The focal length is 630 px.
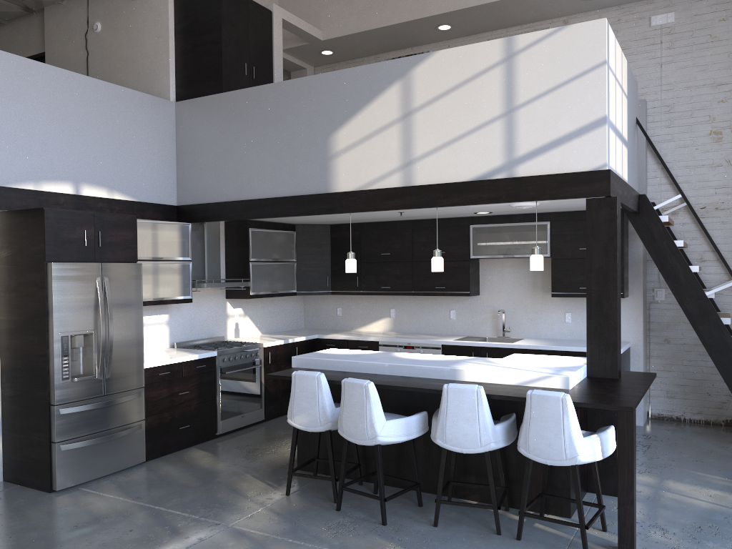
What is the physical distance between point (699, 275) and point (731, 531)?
3.44 metres

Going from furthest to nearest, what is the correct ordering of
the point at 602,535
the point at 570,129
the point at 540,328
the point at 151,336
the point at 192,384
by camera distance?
the point at 540,328
the point at 151,336
the point at 192,384
the point at 570,129
the point at 602,535

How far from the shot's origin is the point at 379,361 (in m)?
5.02

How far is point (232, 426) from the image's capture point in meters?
6.57

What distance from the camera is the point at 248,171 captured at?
6281mm

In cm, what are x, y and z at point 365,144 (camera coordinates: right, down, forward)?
(0, -124, 562)

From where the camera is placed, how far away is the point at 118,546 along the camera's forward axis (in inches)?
153

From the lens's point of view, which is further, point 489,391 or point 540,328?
point 540,328

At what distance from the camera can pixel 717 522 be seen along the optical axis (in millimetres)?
4165

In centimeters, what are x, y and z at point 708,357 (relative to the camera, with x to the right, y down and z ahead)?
(364, 77, 673)

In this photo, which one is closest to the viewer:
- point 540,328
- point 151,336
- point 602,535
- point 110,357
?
point 602,535

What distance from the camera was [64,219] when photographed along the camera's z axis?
495 cm

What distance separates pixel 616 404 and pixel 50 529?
3699 mm

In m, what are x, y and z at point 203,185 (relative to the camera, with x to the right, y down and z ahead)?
(-1.69, -1.03, 6.58)

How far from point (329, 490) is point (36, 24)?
699 centimetres

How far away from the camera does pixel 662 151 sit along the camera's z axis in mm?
6908

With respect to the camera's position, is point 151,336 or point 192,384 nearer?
point 192,384

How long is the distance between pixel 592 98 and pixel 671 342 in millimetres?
3438

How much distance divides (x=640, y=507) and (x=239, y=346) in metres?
4.12

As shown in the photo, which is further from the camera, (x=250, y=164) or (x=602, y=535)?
(x=250, y=164)

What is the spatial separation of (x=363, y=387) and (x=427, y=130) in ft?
7.63

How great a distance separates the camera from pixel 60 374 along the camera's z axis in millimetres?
4858

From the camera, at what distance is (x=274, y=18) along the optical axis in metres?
7.21
